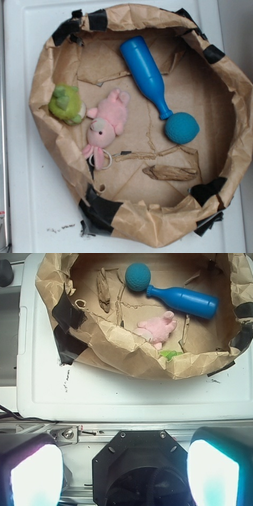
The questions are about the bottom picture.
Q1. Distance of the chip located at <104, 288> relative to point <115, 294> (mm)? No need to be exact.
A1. about 26 mm

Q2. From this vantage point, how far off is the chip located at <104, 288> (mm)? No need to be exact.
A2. about 258 mm

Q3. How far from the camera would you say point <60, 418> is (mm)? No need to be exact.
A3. about 261 mm

